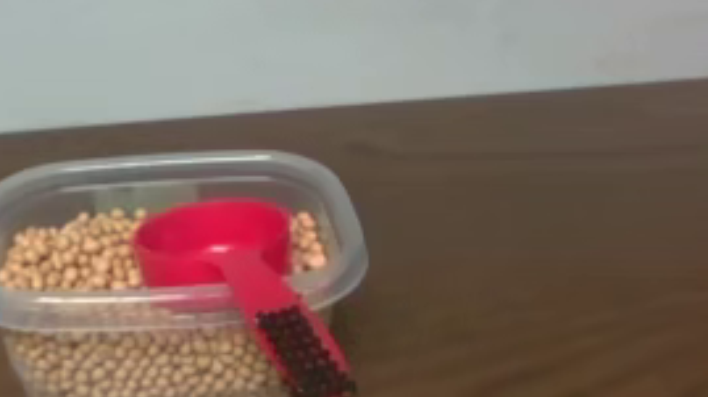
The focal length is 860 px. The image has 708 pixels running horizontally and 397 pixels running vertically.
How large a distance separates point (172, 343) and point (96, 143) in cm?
29.8

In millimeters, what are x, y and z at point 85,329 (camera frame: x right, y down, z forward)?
(-94, 46, 289)

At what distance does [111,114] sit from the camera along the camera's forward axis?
60.0 cm

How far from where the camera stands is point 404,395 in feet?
1.201

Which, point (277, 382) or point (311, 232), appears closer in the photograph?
point (277, 382)

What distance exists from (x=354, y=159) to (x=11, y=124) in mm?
243

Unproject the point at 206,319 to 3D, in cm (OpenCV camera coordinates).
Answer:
(-5.2, 4.3, 29.7)

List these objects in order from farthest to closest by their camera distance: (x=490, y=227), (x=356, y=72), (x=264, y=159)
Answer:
(x=356, y=72)
(x=490, y=227)
(x=264, y=159)

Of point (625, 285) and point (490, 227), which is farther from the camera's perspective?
point (490, 227)

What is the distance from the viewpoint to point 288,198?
15.50 inches

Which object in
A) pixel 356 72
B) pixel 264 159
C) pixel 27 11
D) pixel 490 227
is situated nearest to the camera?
pixel 264 159

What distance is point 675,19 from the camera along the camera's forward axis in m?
0.692

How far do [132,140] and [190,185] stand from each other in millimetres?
205

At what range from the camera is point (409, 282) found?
44.3cm

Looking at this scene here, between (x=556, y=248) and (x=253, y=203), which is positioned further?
(x=556, y=248)

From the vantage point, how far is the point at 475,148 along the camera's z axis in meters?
0.589

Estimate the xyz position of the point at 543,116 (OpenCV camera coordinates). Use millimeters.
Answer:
(128, -56, 638)

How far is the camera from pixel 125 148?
22.36 inches

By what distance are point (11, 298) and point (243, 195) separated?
0.441ft

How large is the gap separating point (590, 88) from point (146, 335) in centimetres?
47.7

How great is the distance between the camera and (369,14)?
2.040 ft

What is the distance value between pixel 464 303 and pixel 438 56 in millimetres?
271

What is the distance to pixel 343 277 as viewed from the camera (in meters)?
0.319
